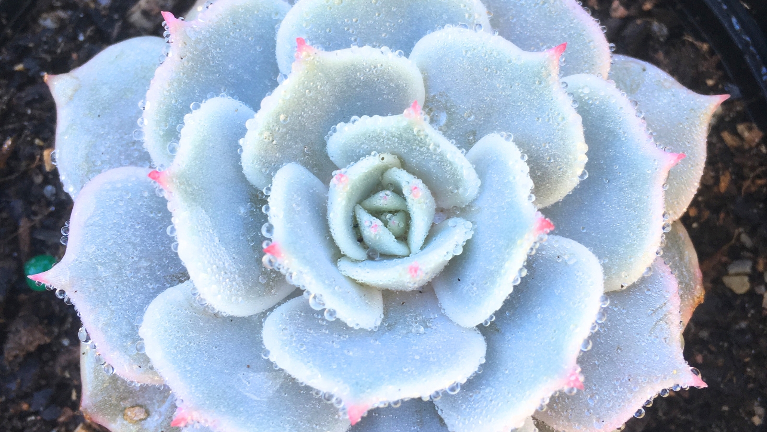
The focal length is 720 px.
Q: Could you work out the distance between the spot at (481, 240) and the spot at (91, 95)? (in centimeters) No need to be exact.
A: About 7 centimeters
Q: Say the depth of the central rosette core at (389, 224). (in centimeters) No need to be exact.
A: About 10 centimeters
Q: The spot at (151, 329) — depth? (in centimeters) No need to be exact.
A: About 10 centimeters
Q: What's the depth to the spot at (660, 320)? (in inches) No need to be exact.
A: About 4 inches
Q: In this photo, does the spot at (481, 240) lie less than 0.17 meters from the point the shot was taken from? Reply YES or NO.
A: YES
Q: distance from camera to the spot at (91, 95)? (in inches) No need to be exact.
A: About 5 inches
